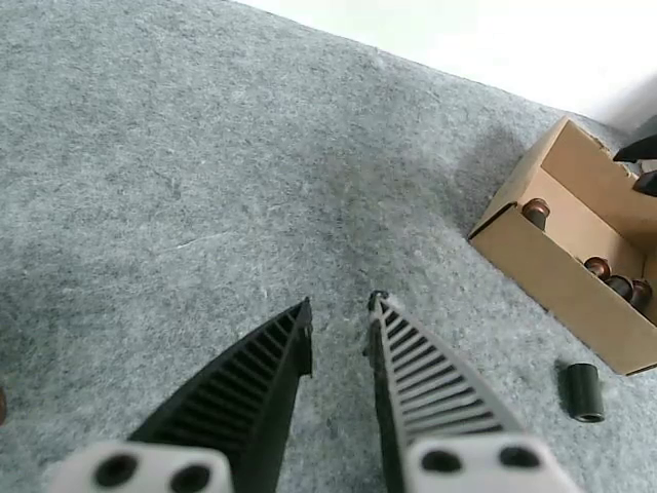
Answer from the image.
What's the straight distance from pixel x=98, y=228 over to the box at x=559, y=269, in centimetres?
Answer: Approximately 28.5 cm
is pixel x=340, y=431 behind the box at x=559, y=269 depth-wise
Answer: No
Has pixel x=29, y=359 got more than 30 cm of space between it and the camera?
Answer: No
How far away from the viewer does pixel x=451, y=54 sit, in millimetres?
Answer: Approximately 445 mm
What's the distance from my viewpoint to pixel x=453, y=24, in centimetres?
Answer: Approximately 41.9 cm
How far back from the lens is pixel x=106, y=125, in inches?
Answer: Approximately 10.8 in
